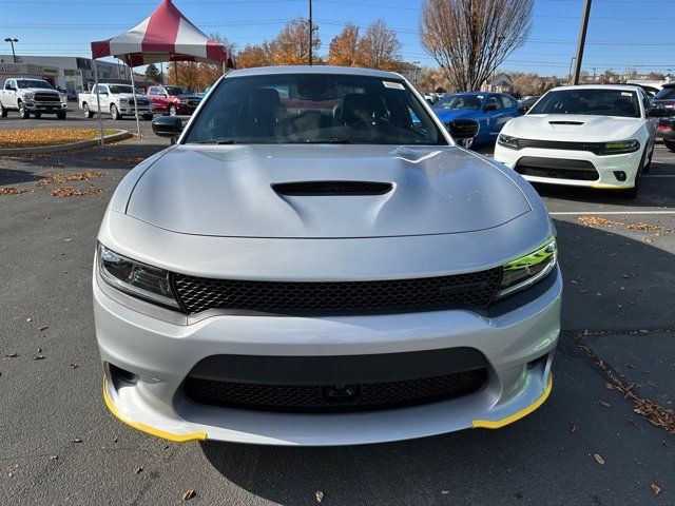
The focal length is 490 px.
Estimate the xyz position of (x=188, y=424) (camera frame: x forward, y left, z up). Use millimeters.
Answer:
(1702, 516, -593)

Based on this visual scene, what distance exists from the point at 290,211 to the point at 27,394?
1776 mm

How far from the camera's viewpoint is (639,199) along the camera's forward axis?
7.38m

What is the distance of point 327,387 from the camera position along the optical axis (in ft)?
5.67

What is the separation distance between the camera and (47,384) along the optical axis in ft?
8.49

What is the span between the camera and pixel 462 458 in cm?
208

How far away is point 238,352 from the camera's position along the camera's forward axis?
61.9 inches

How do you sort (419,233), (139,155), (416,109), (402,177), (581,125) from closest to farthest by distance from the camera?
(419,233) → (402,177) → (416,109) → (581,125) → (139,155)

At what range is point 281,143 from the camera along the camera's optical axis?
2.93 m

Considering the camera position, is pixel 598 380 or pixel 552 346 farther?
pixel 598 380

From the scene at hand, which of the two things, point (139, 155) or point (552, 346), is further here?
point (139, 155)

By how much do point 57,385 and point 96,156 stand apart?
32.9ft

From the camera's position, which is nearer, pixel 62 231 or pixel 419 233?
pixel 419 233

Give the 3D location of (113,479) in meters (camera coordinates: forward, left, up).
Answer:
(1.95, 0.89, -0.90)

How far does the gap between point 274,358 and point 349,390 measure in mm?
327

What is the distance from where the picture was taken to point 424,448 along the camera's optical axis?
83.7 inches

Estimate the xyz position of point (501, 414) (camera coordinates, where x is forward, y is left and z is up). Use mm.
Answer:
(1793, -598, -590)

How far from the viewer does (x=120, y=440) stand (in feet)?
7.13

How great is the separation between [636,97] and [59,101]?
86.2 ft

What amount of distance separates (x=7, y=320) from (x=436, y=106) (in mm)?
13141

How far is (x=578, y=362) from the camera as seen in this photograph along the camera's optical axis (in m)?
2.84

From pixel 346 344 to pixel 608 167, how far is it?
6.30m

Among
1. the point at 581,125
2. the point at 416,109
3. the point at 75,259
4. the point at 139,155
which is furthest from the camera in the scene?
the point at 139,155
